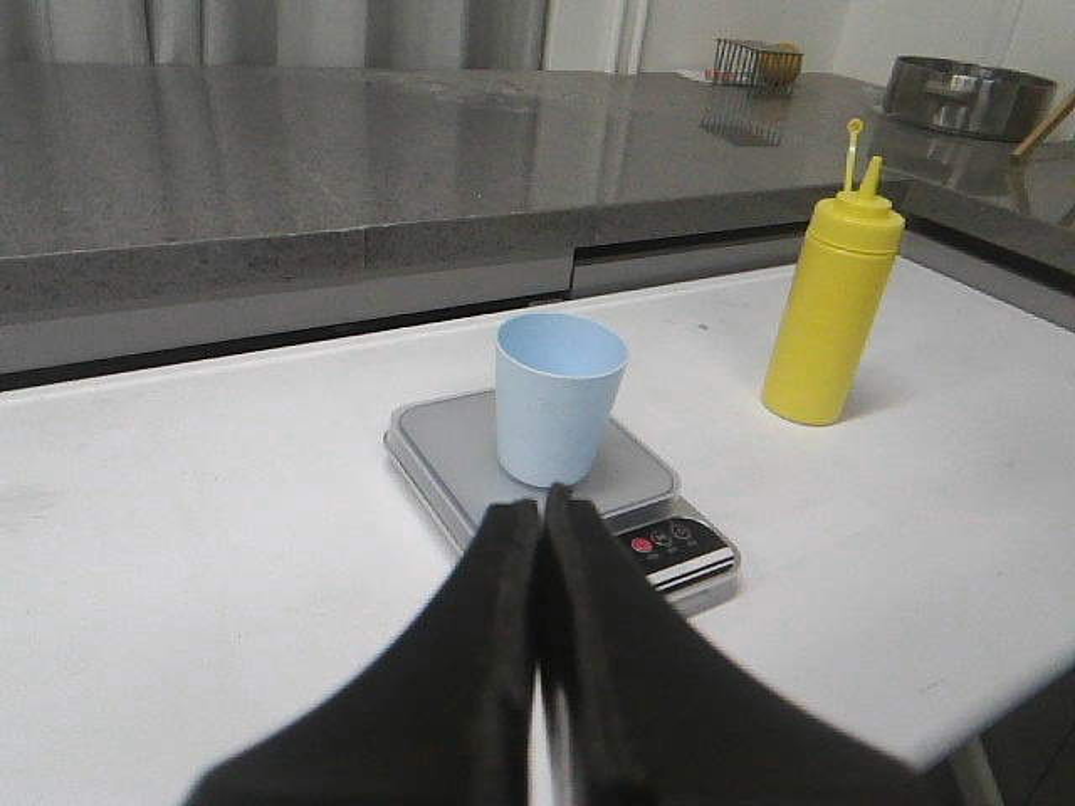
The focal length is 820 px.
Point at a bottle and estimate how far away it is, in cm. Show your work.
Location: (832, 303)
Edges: (798, 261), (885, 290)
Apparent size = sqrt((885 - 798)^2 + (290 - 261)^2) = 92 px
True size: about 6.2 cm
Distance from the camera = focal length * true size / apparent size = 820 * 6.2 / 92 = 55.3 cm
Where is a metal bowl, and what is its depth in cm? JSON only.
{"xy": [975, 94], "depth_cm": 124.4}
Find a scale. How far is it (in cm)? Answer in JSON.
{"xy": [445, 450], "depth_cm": 49.4}
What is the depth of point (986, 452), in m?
0.632
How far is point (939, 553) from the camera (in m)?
0.520
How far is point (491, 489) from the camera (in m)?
0.467
